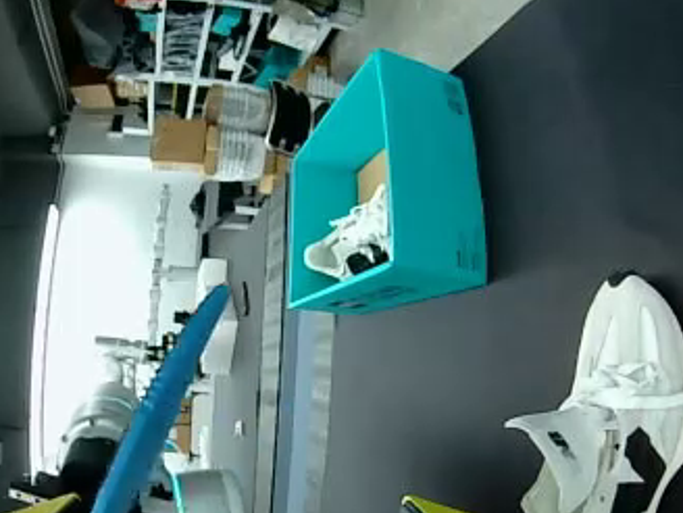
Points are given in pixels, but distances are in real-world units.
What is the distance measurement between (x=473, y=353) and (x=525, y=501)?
26.5cm

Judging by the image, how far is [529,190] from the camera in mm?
464

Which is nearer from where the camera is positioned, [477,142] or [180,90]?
[477,142]

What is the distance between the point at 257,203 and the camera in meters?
3.513

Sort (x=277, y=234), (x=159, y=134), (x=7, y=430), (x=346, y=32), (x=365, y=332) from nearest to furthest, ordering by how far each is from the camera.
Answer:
(x=365, y=332), (x=277, y=234), (x=159, y=134), (x=346, y=32), (x=7, y=430)

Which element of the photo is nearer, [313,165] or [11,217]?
[313,165]

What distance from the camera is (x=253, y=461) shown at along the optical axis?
1.435m

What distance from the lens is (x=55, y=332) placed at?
3941 millimetres

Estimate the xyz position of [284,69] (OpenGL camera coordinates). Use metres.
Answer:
(-0.432, 1.710, -3.719)

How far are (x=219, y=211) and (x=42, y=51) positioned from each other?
2682mm

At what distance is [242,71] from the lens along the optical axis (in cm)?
379.4

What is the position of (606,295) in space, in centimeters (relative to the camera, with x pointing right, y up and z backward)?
(21.3, -1.8, -30.2)

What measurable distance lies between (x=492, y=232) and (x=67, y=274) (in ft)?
15.656

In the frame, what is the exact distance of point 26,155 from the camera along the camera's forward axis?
4.079 m

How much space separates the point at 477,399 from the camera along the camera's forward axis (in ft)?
1.621

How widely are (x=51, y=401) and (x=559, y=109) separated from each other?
5.025 metres

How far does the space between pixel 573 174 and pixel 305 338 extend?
84.0 centimetres

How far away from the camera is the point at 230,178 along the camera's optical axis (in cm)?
287.7

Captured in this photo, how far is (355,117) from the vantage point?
697 millimetres

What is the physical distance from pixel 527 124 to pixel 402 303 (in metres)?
0.330

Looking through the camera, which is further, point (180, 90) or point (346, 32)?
point (180, 90)

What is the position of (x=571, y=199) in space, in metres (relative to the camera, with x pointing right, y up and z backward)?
(0.238, 0.068, -0.406)

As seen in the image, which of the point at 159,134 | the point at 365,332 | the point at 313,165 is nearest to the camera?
the point at 365,332
